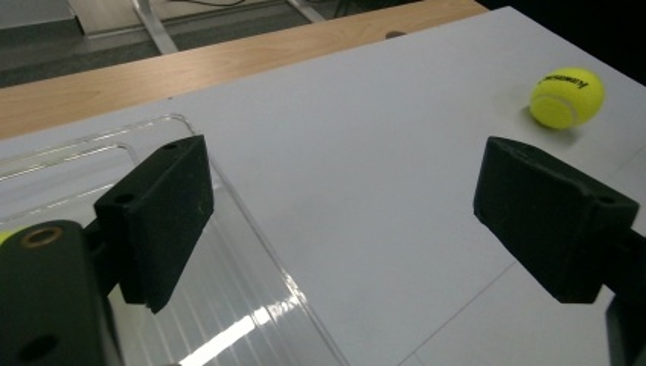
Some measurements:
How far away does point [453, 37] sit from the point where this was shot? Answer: It's 48.8 cm away.
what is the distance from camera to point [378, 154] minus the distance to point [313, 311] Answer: Around 9.9 cm, I think.
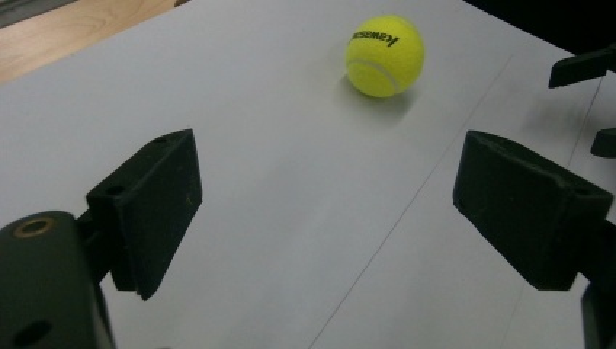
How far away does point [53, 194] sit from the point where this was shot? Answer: It's 20.2 cm away.
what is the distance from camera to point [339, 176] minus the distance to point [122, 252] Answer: Around 17.2 cm, I think.
